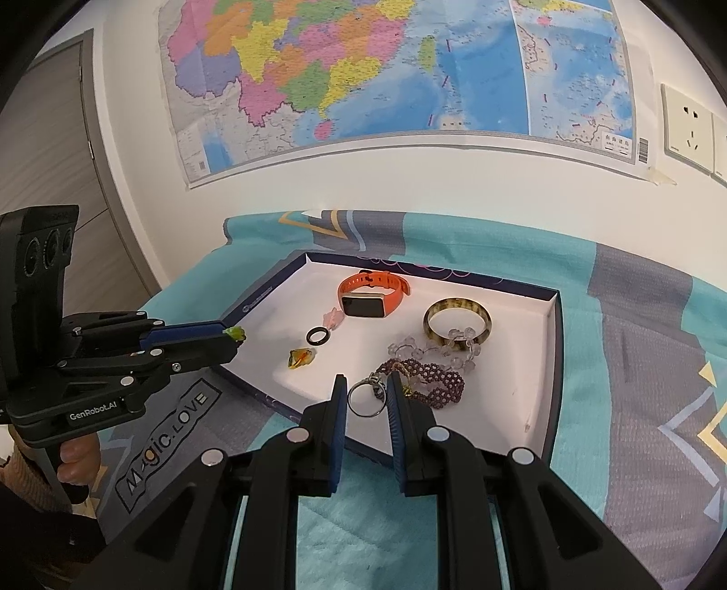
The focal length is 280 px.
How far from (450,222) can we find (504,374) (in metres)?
0.212

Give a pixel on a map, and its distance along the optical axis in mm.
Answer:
(363, 77), 260 mm

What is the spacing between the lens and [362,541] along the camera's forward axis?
122 mm

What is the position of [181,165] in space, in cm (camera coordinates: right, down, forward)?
(-50.4, -40.7, 56.0)

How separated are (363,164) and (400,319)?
0.235 m

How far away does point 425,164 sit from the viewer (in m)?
0.310

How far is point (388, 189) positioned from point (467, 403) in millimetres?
297

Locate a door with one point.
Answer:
(58, 149)

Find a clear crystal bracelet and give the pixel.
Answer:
(436, 347)

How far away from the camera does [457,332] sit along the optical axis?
21.3 centimetres

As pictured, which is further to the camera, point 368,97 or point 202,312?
point 202,312

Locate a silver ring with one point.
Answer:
(365,400)

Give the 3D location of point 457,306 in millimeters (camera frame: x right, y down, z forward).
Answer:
(89, -8, 258)

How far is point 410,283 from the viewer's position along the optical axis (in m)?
0.288

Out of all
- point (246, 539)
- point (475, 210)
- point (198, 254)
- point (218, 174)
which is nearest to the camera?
point (246, 539)

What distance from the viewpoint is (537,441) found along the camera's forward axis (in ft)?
0.465

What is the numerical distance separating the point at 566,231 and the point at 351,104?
0.318m

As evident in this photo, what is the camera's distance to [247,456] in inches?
2.87

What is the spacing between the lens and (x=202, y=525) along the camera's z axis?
0.041 metres

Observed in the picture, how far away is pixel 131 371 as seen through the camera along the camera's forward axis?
0.097 m

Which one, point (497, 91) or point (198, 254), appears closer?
point (497, 91)
